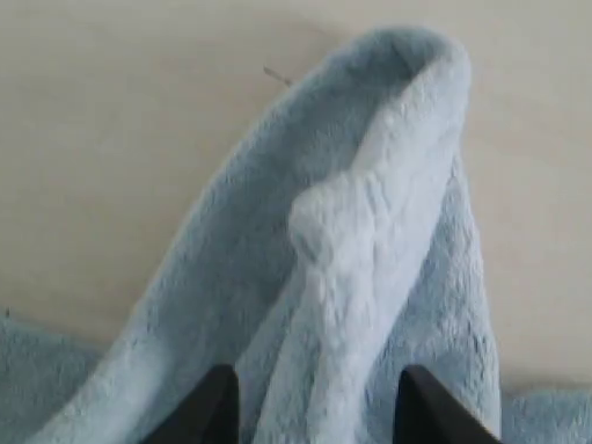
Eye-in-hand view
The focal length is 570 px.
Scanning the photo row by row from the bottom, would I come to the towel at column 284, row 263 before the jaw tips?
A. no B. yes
A
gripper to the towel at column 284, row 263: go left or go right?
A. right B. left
B
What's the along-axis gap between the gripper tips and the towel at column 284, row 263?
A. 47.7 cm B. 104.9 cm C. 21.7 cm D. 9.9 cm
D
